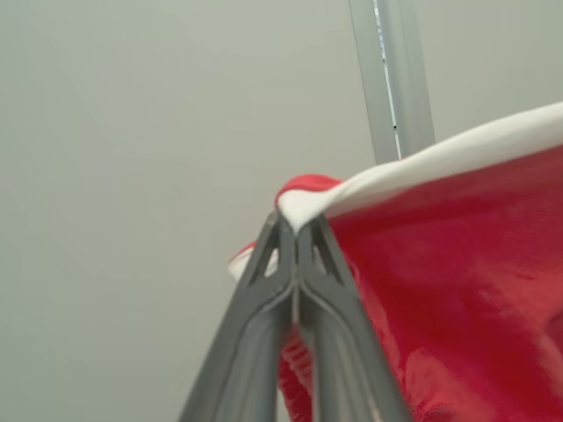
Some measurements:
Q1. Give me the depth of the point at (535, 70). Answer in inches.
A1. 20.4 inches.

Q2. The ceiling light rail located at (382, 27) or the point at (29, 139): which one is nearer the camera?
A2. The point at (29, 139).

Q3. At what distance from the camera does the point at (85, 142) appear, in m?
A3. 0.385 metres.

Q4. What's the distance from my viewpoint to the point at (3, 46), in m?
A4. 0.373 metres.

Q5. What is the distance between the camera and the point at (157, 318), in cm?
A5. 40.4 centimetres.

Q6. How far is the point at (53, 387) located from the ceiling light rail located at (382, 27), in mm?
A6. 489 millimetres.

